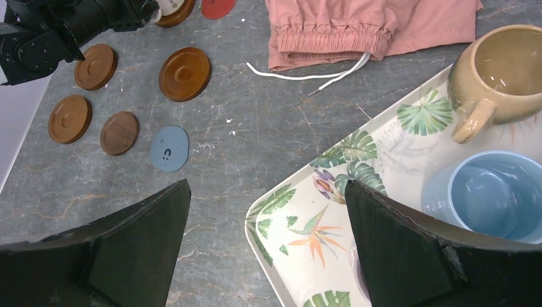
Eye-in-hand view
How far apart sideways are the gripper tips and the beige mug at column 495, row 73, and in what direction? Use inches. Number only. Count right as positive.

+11.1

Is the brown coaster at column 185, row 71 rightward of where the gripper currently is?

Nope.

so is the light blue mug at column 482, row 193 left of the tool tip or what

Nope.

